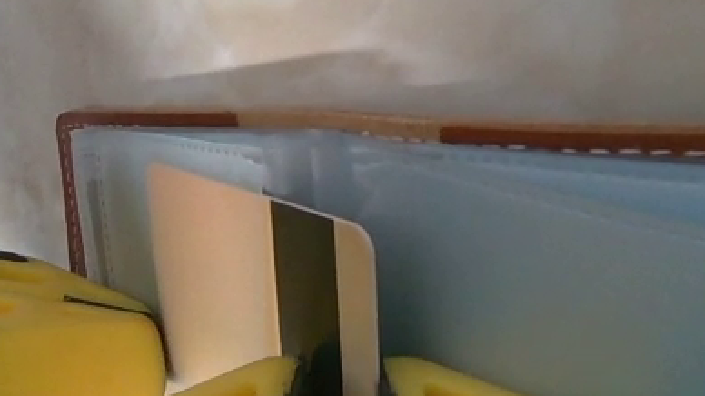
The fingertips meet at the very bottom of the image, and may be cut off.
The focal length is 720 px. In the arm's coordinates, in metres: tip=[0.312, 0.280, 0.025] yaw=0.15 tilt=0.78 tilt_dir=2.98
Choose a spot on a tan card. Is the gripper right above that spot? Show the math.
Tan card: pixel (213, 278)
Going straight down, the gripper lands at: (344, 392)
Error right in the picture: about -0.031 m
Error up in the picture: about 0.006 m
Picture right, in the arm's axes = (cos(yaw), sin(yaw)) = (cos(0.15), sin(0.15)) = (0.989, 0.149)
Picture up, in the arm's axes = (-sin(yaw), cos(yaw)) = (-0.149, 0.989)
Move = error right * picture right + error up * picture up = -0.031 * (0.989, 0.149) + 0.006 * (-0.149, 0.989) = (-0.032, 0.001) m
Target = tip + move = (0.312, 0.280) + (-0.032, 0.001) = (0.280, 0.281) m
Length of the move = sqrt((-0.032)^2 + 0.001^2) = 0.032 m
Lined up (within 0.02 m)? 0.032 >= 0.02, so no
